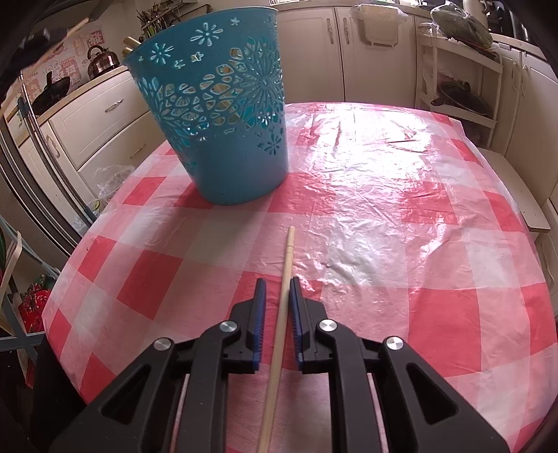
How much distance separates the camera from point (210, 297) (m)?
0.136 m
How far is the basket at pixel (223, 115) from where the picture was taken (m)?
0.125 m
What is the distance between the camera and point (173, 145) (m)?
0.151 m
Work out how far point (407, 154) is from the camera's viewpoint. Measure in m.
0.200 m
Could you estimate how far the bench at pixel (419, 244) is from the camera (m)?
0.130 m
